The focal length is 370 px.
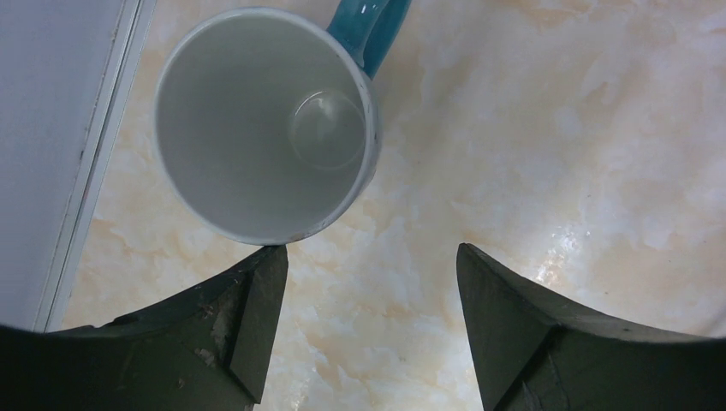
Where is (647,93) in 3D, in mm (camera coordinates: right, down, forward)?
(148, -59, 195)

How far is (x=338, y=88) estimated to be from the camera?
0.206m

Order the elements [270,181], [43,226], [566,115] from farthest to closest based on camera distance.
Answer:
[43,226], [566,115], [270,181]

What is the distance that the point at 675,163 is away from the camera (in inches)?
7.86

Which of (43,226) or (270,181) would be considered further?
(43,226)

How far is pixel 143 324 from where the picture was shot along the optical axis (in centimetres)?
6.9

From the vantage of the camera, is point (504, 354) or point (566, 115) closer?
point (504, 354)

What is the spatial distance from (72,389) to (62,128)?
1.030 feet

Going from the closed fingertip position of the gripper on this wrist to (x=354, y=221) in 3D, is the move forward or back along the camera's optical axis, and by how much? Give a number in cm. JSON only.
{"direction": "forward", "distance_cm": 9.0}

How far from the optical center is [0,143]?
252 millimetres

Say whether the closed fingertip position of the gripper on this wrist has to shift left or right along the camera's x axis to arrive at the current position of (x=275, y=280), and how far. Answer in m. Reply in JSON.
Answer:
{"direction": "left", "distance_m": 0.034}

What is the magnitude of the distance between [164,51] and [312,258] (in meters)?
0.164

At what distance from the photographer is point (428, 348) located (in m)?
0.251

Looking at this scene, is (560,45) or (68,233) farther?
(68,233)

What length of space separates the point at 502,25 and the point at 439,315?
0.178 meters

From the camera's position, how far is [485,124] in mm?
212

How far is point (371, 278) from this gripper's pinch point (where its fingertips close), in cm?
10.1

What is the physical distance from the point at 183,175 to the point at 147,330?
0.086 m

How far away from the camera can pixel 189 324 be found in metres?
0.072

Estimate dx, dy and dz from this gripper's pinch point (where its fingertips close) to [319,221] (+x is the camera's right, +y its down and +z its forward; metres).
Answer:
(-0.018, -0.014, -0.015)

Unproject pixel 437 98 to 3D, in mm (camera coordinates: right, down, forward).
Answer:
(40, -62, 213)

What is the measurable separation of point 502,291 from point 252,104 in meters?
0.138

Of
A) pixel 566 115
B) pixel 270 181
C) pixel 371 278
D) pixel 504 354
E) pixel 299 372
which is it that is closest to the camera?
pixel 504 354

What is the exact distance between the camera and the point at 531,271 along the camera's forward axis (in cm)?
22.7

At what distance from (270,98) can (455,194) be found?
0.119 m

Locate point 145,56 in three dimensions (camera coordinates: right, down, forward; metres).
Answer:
(-0.146, -0.097, 0.238)

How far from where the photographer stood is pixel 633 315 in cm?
22.2
